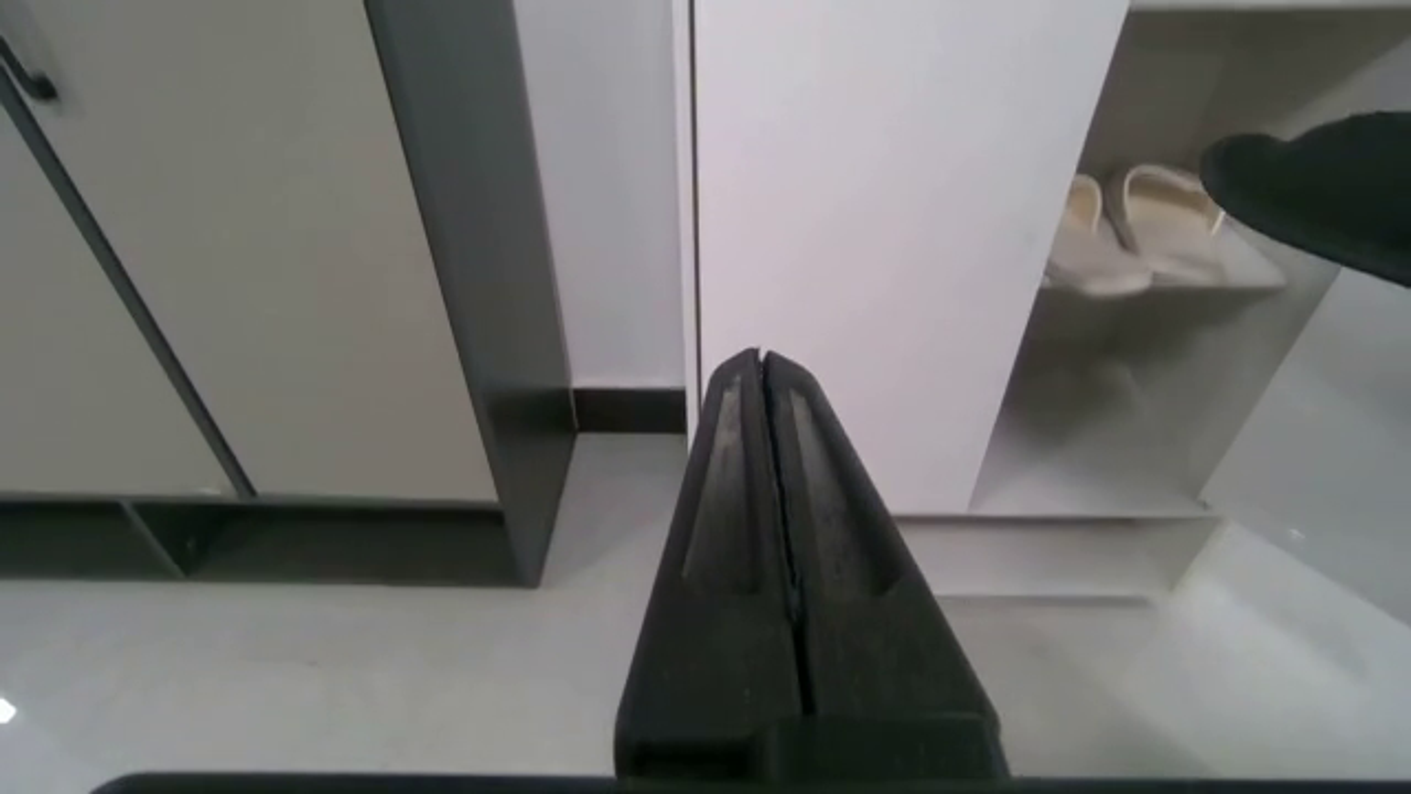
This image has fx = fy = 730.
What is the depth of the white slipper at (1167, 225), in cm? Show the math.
True size ~ 8.6 cm
Opposite edges: (1116, 229), (1222, 222)
Apparent size = sqrt((1222 - 1116)**2 + (229 - 222)**2) = 106 px
Depth = focal length * true size / apparent size = 730 * 8.6 / 106 = 59.2 cm
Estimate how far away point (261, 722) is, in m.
0.65
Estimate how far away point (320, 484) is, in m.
0.64
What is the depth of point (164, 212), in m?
0.48
